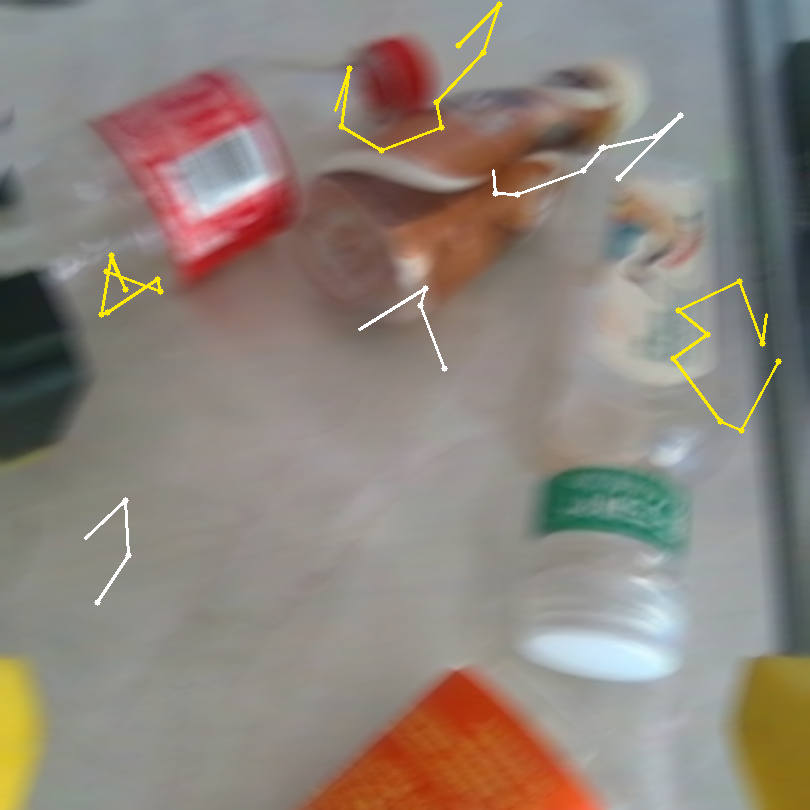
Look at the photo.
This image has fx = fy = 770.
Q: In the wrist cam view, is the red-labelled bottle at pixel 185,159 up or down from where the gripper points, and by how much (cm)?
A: up: 3.6 centimeters
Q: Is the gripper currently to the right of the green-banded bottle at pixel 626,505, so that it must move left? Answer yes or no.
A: no
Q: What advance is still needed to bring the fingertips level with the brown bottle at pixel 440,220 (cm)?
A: roughly 17.3 centimeters
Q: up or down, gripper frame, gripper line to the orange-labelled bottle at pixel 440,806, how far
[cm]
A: down: 6.8 centimeters
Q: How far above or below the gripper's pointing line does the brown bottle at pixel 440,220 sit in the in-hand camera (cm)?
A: up: 2.0 centimeters
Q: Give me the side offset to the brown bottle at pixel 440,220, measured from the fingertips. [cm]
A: right: 1.9 centimeters
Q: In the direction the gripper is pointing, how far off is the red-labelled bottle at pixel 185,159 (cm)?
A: roughly 18.5 centimeters
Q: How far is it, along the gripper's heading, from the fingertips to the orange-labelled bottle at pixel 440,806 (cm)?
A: roughly 3.6 centimeters
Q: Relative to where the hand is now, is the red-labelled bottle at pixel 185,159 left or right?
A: left
